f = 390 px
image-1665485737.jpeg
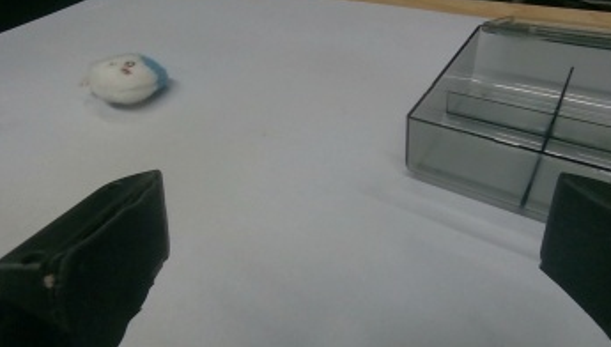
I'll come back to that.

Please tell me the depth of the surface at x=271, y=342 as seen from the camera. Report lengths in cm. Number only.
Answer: 16.4
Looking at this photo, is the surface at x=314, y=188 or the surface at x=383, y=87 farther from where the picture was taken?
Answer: surface at x=383, y=87
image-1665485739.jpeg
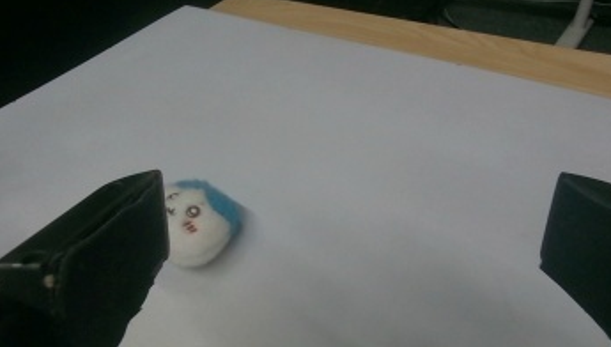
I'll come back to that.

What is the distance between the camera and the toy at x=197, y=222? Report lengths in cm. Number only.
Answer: 22.4
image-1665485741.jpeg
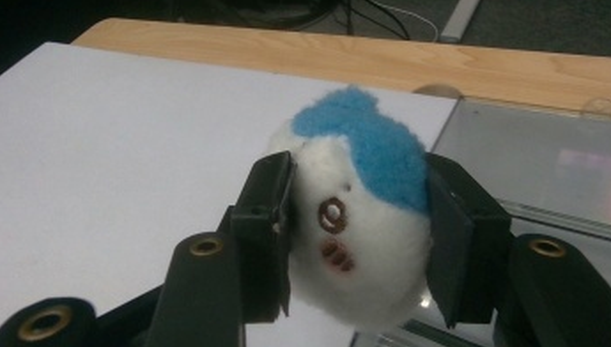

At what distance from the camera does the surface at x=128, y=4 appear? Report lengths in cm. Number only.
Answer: 122.2
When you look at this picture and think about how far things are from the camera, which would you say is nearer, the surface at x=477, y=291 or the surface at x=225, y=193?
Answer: surface at x=477, y=291
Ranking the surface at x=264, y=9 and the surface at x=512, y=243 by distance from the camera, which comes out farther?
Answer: surface at x=264, y=9
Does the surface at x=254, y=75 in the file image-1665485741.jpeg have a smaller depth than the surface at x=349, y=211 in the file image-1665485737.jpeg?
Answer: No
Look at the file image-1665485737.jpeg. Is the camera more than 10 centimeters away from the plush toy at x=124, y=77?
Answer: Yes
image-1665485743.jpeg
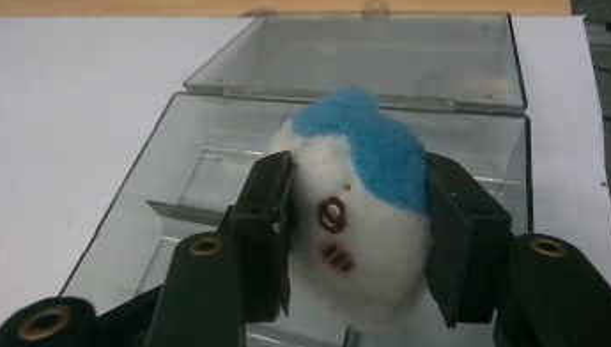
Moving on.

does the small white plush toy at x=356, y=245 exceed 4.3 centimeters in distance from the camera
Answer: Yes
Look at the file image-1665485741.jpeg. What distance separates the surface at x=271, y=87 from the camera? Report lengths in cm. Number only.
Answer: 36.5
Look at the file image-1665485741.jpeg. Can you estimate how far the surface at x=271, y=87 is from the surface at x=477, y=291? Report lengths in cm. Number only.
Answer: 31.5
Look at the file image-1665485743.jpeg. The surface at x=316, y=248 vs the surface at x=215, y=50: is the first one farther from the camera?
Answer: No
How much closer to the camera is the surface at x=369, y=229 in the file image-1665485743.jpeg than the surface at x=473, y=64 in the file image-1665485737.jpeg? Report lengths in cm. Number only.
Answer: 17.8
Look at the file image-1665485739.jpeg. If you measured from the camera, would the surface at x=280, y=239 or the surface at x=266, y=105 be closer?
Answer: surface at x=280, y=239
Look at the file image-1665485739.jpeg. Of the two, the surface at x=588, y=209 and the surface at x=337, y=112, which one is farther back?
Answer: surface at x=337, y=112
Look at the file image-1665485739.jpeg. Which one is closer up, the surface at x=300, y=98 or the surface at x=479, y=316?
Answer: surface at x=479, y=316
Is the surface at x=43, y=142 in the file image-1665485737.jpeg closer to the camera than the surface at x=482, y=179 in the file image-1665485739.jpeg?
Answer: No
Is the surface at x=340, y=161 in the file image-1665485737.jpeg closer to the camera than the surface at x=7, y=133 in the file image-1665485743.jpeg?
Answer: Yes
